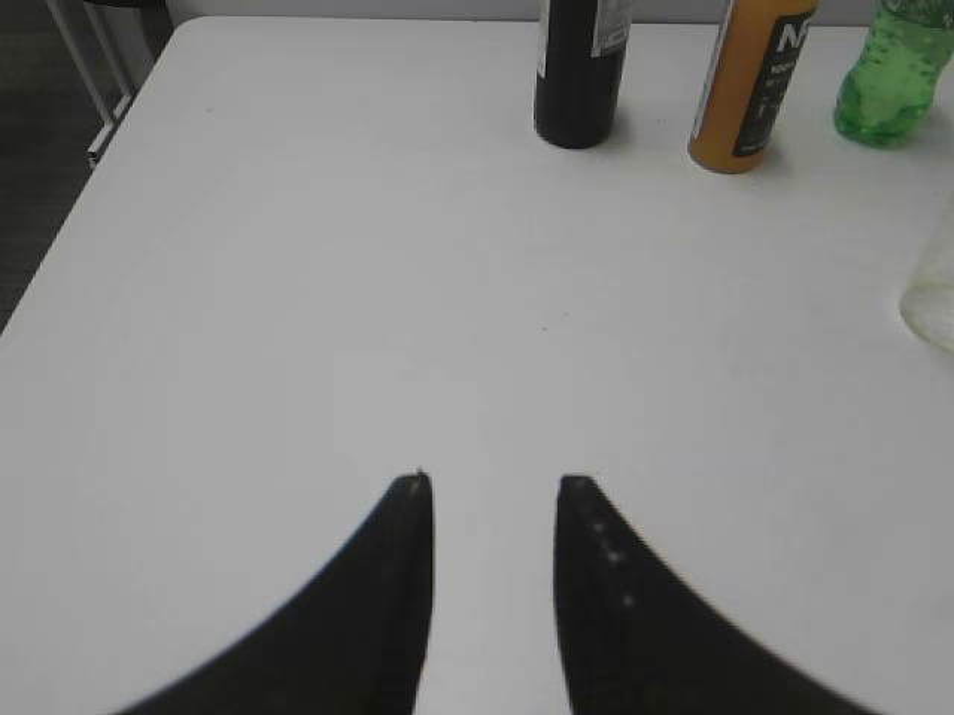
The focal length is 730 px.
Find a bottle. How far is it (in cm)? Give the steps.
Pixel: (760, 43)
Opposite edges: (710, 67), (784, 91)
Span in the image = √((784 - 710)² + (91 - 67)²) = 78 px
Real span ≈ 5.0 cm
Distance = focal length × real span / span in the image = 730 × 5.0 / 78 = 46.8 cm
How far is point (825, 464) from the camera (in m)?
0.382
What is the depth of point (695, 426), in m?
0.395
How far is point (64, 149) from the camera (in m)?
1.826
